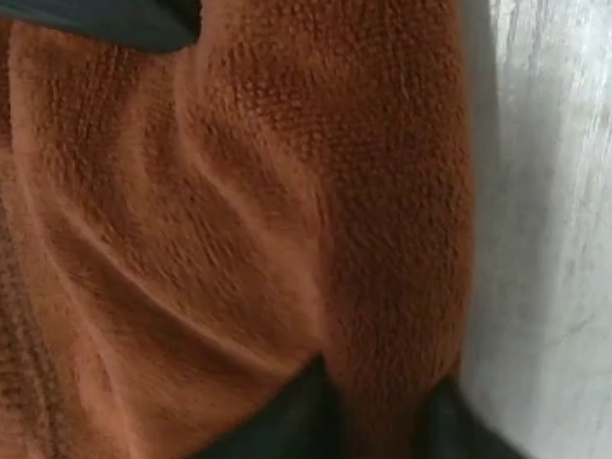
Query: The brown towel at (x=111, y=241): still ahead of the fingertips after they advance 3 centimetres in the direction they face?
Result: no
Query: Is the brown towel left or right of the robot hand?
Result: left
